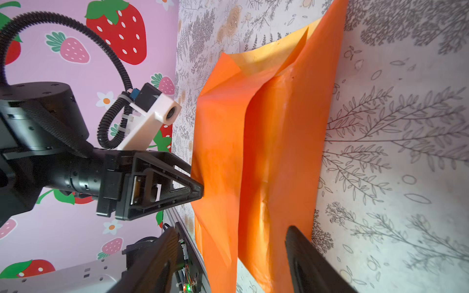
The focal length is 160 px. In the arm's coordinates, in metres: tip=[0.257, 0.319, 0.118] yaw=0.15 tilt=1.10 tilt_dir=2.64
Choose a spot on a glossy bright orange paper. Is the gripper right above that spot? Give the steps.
Glossy bright orange paper: at (250, 214)
Spot straight below the gripper: (326, 207)
Error right in the image ≈ -0.022 m
Error up in the image ≈ 0.000 m
Image right, in the arm's axes = (cos(yaw), sin(yaw)) = (cos(0.15), sin(0.15)) = (0.989, 0.149)
Image up, in the arm's axes = (-sin(yaw), cos(yaw)) = (-0.149, 0.989)
Move = error right × image right + error up × image up = -0.022 × (0.989, 0.149) + 0.000 × (-0.149, 0.989) = (-0.022, -0.003) m
New position = tip + move = (0.257, 0.319) + (-0.022, -0.003) = (0.235, 0.316) m
Length of the move = √((-0.022)² + (-0.003)²) = 0.022 m
Lined up (within 0.02 m)? 0.022 ≥ 0.02, so no
